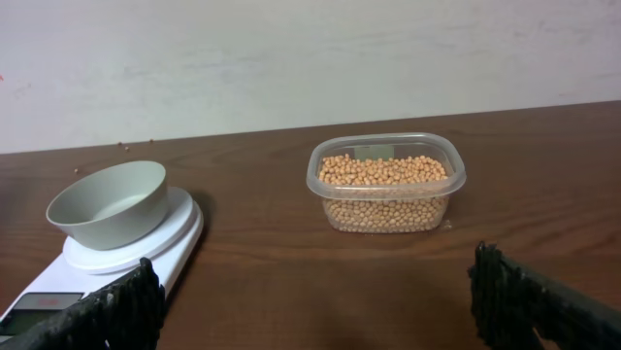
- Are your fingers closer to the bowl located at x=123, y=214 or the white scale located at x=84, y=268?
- the bowl
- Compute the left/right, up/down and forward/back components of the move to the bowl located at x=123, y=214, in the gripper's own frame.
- left by 17.7 cm, down by 8.8 cm and forward by 18.3 cm
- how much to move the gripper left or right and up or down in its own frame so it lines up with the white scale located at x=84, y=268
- left by 22.2 cm and down by 14.4 cm
